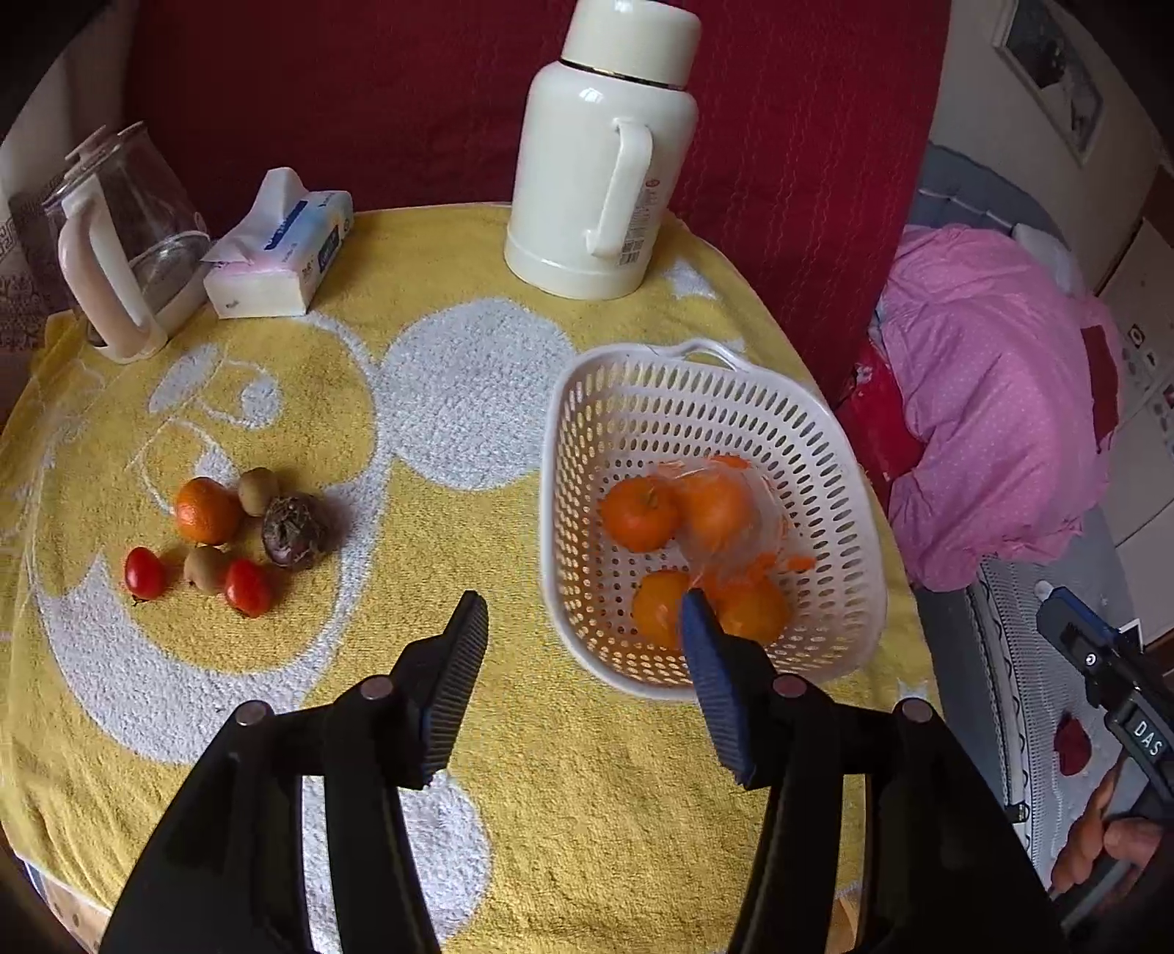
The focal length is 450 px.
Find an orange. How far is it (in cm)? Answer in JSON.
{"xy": [662, 591], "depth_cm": 20.0}
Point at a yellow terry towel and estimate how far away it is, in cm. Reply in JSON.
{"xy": [585, 820], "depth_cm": 16.9}
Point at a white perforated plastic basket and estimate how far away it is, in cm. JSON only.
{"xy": [629, 409], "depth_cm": 24.2}
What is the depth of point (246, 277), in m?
0.237
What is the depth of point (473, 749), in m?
0.178
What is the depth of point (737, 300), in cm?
39.2
